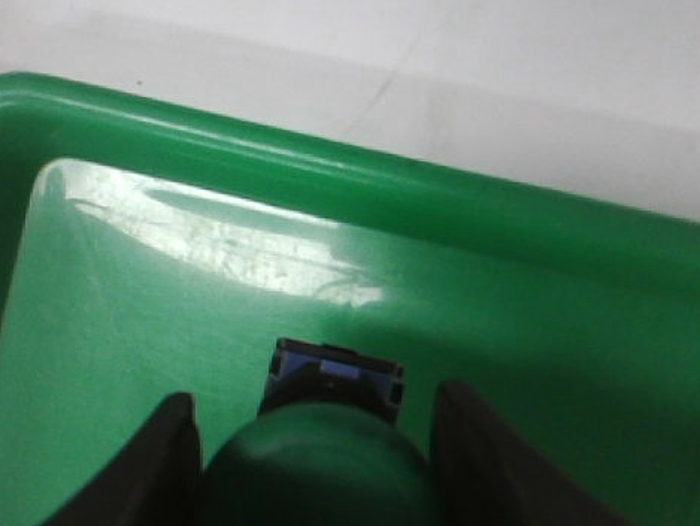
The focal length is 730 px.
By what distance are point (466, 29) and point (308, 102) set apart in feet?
0.166

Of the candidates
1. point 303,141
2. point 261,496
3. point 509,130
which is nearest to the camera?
point 261,496

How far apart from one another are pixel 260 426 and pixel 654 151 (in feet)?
0.509

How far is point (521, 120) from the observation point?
0.706ft

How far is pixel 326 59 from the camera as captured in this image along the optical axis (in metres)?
0.219

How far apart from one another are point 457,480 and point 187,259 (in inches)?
5.62

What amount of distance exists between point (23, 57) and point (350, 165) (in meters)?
0.115

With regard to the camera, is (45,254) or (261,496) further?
(45,254)

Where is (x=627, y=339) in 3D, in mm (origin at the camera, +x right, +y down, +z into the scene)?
(79, 22, 216)

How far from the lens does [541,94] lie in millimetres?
215

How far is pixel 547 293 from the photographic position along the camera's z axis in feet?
0.712

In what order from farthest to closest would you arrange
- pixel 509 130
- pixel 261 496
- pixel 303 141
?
1. pixel 509 130
2. pixel 303 141
3. pixel 261 496

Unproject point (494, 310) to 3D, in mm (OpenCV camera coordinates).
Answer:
(42, 14, 219)

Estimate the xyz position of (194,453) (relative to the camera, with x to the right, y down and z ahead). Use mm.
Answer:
(-22, 27, 103)

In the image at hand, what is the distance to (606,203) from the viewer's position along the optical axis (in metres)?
0.190

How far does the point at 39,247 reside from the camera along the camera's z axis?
227mm

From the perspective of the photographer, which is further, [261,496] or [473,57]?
[473,57]

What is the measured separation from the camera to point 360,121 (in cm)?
21.9

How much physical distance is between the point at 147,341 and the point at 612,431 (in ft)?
0.460

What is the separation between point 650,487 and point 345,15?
0.162 m

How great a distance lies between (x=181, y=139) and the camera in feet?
0.644

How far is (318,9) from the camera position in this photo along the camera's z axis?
219 millimetres

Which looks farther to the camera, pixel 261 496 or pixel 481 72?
pixel 481 72
